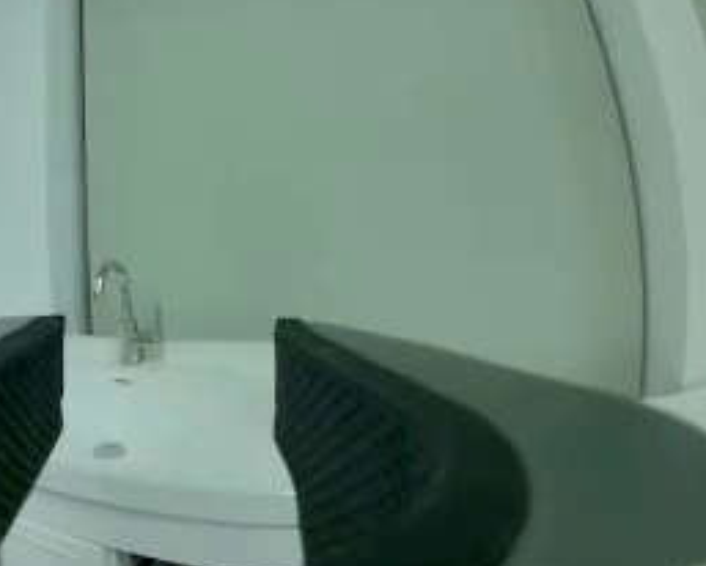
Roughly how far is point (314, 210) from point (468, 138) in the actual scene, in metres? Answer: It's about 0.429 metres.
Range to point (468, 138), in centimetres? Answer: I'd say 108.2 centimetres.
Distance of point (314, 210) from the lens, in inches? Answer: It's roughly 42.9 inches from the lens.
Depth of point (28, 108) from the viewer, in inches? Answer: It's 32.9 inches away.
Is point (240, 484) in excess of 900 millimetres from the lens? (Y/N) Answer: N
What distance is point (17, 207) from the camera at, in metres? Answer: 0.890 metres or so.
